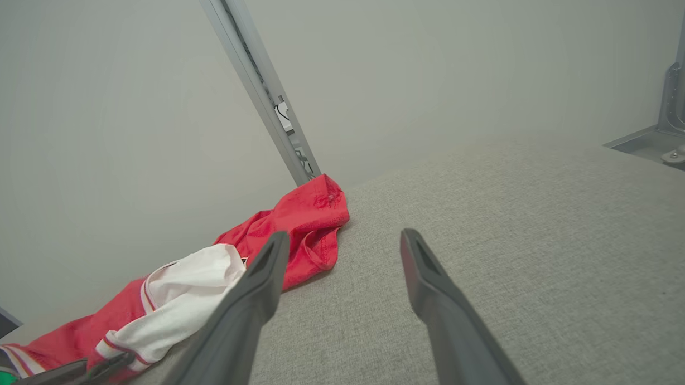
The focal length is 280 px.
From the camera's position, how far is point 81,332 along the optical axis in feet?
0.855

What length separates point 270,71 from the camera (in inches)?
23.84

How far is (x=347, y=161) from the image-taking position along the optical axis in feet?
2.276

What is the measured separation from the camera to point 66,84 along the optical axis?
0.553 meters

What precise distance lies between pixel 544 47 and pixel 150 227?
3.377ft

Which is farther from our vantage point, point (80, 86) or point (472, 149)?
point (80, 86)

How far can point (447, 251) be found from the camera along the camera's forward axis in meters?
0.225

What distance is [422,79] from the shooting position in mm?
634

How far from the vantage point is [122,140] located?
607 mm

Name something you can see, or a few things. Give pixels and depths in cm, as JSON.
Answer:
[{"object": "garment", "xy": [297, 237], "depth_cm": 28.0}, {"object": "grey metal post", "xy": [263, 86], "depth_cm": 62.5}]

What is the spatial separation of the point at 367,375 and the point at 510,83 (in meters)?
0.717

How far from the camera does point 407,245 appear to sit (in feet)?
0.318

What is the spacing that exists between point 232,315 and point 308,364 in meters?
0.138

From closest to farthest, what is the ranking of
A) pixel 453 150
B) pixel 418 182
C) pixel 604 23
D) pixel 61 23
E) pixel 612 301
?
pixel 612 301, pixel 418 182, pixel 453 150, pixel 61 23, pixel 604 23

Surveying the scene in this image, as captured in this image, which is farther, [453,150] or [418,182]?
[453,150]

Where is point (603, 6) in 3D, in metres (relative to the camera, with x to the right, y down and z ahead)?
(0.573, -0.410, 0.600)

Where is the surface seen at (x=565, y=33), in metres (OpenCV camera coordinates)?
(0.494, -0.354, 0.617)

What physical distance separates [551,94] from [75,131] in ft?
3.591
